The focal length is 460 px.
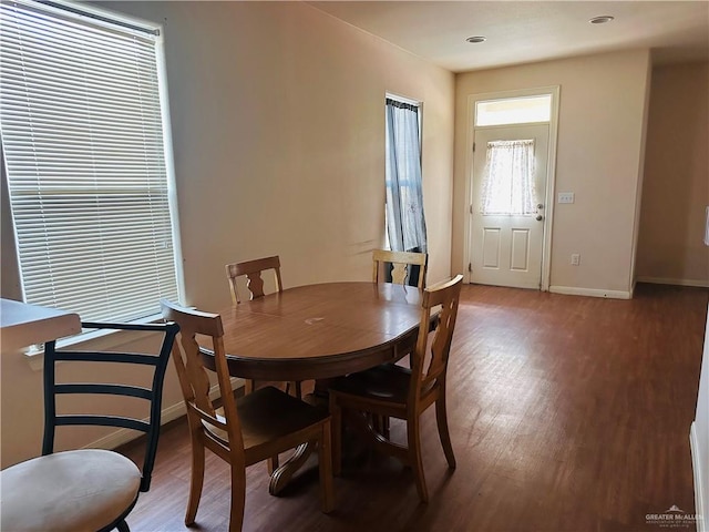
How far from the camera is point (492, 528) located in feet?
5.96

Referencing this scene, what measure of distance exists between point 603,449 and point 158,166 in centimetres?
278

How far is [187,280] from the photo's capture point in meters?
2.75

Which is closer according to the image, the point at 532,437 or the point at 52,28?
the point at 52,28

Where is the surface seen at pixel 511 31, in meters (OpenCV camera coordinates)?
(1.40, -2.09, 4.14)

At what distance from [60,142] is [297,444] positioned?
5.70 ft

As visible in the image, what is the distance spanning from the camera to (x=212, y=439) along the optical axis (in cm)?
174

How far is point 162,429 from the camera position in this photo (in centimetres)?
262

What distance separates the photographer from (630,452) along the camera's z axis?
230 centimetres

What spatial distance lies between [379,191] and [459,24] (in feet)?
5.16

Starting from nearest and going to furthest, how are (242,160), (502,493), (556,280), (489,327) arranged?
1. (502,493)
2. (242,160)
3. (489,327)
4. (556,280)

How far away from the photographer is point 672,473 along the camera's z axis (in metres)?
2.13

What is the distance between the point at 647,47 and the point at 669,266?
2785mm

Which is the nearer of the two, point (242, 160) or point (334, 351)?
point (334, 351)

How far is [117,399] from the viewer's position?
242cm

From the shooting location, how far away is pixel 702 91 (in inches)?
217

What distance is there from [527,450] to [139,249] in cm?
229

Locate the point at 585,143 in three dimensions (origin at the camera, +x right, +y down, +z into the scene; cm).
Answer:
(263, -140, 528)

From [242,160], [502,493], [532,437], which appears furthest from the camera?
[242,160]

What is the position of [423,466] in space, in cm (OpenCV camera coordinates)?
(34, 97, 224)

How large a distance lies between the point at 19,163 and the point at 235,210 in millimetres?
1211

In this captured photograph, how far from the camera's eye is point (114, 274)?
2404mm

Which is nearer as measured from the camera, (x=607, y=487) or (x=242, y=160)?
(x=607, y=487)
